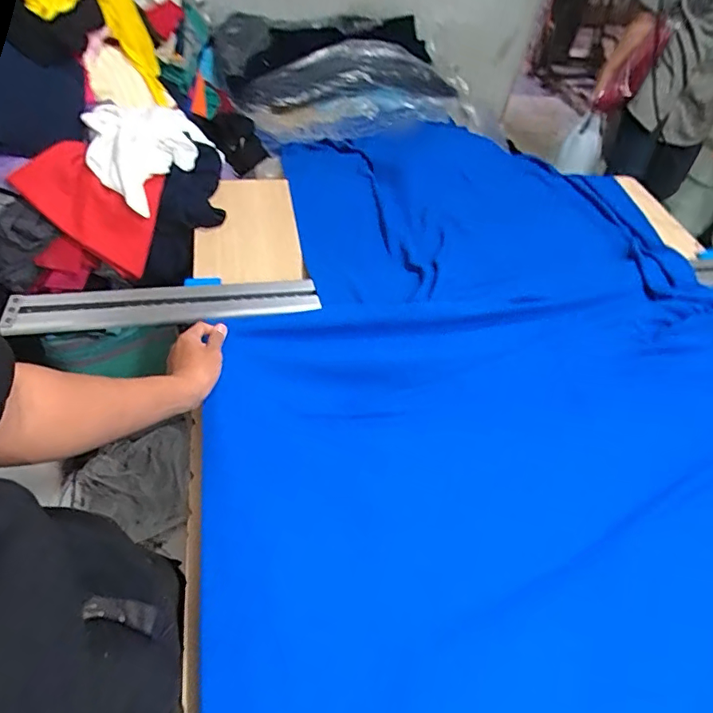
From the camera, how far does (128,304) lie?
2.874 feet

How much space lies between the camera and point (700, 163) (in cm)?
191.2

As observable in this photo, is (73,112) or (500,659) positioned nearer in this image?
(500,659)

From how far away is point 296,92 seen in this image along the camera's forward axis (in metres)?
2.220

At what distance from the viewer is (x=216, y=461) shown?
72.7 cm

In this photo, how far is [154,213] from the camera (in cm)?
103.3

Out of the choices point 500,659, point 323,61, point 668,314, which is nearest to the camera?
point 500,659

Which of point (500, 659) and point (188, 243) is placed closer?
point (500, 659)

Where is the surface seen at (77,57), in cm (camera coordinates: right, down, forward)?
(-59.0, -63.2, 104.8)

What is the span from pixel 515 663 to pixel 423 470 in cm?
27.0

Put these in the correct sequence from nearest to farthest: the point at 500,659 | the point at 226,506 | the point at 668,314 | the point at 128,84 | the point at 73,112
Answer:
the point at 500,659
the point at 226,506
the point at 668,314
the point at 73,112
the point at 128,84

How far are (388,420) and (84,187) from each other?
79.3 cm

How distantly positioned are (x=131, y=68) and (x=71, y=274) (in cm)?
62.4

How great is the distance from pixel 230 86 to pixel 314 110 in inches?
14.27

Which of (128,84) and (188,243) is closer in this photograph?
(188,243)

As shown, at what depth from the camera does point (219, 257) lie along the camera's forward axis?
102.7 cm

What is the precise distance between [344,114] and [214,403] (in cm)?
183.2

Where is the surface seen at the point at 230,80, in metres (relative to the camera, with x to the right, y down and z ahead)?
(-0.537, -1.182, 2.118)

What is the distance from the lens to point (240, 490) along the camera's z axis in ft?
2.347

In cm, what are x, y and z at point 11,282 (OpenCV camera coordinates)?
(-72.1, -15.4, 103.5)

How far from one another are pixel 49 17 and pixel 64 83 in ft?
0.391

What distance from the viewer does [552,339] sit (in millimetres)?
904

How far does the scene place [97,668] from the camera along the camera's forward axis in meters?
0.341
